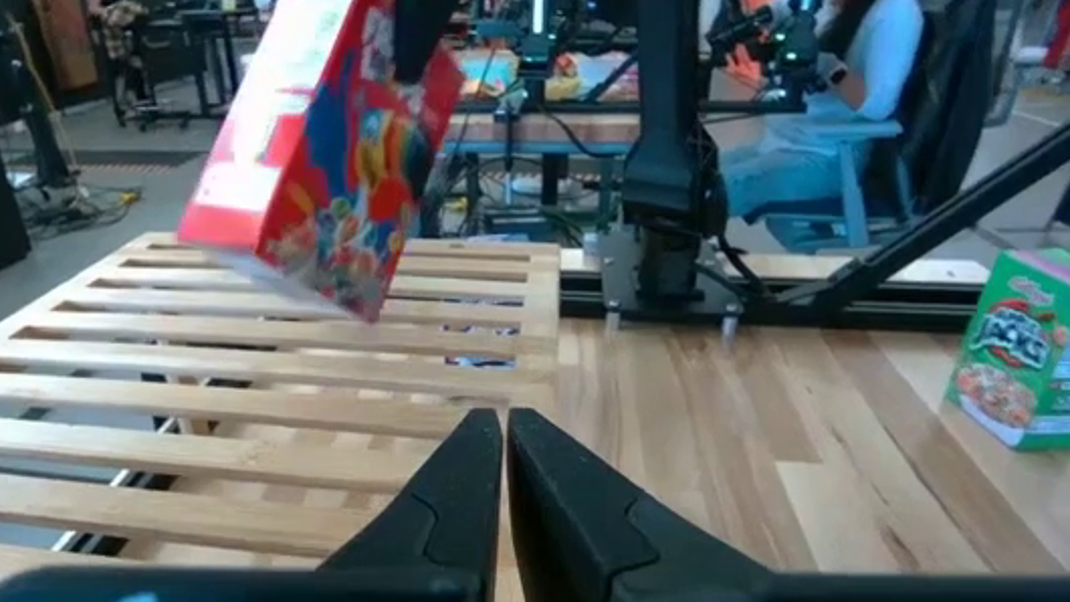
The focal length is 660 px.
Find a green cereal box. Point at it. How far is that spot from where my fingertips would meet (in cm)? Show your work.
Where the fingertips would meet: pixel (509, 440), depth ≈ 11.0 cm
Green cereal box: pixel (1020, 380), depth ≈ 44.3 cm
Ahead = object depth - fingertip depth = 44.3 - 11.0 = 33.3 cm
Right of the fingertips ≈ 38.2 cm
Down from the fingertips ≈ 1.8 cm
Distance = sqrt(ahead^2 + right^2 + down^2) = sqrt(33.3^2 + 38.2^2 + 1.8^2) = 50.7 cm
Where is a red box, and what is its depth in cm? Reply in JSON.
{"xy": [319, 160], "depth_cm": 22.5}
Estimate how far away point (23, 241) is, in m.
3.25
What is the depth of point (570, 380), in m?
0.55
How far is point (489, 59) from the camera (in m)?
1.93
